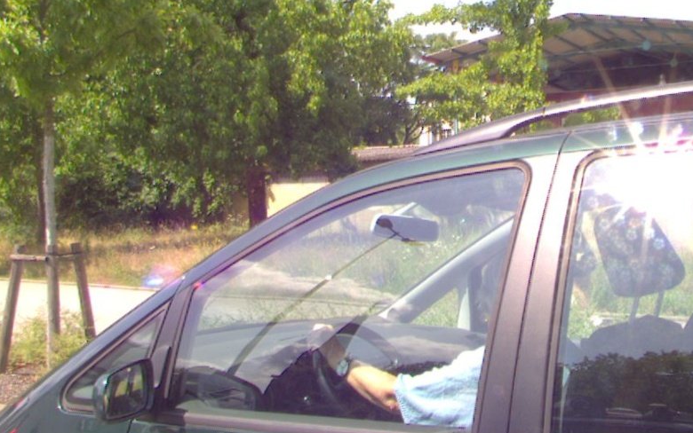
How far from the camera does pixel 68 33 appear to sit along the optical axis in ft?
25.2

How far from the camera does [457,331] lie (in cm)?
344

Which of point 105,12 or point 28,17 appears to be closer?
point 105,12

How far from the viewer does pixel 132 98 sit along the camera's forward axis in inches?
841

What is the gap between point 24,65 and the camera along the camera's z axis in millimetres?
7473

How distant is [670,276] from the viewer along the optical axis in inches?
62.3

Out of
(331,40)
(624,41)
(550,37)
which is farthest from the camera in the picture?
(624,41)

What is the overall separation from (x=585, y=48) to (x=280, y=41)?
3053 cm

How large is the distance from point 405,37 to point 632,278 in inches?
646

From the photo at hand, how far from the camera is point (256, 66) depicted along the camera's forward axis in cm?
1967

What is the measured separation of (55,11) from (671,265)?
8.09 metres

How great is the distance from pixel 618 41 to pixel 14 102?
44.7 metres

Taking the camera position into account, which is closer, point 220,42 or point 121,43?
point 121,43

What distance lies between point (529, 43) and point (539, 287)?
1493 centimetres

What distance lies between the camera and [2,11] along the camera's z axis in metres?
7.87

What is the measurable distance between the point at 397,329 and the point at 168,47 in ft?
19.8

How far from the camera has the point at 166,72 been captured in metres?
20.0

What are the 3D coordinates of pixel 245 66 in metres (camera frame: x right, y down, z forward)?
(-2.18, -3.18, 19.60)

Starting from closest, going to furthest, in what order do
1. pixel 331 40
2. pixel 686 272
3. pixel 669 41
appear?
1. pixel 686 272
2. pixel 331 40
3. pixel 669 41

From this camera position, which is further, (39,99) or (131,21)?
(131,21)

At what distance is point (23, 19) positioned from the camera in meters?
7.22

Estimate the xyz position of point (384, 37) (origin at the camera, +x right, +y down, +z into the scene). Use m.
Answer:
(0.80, -3.44, 17.47)

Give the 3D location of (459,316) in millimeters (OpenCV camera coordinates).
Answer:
(444, 369, 3334)
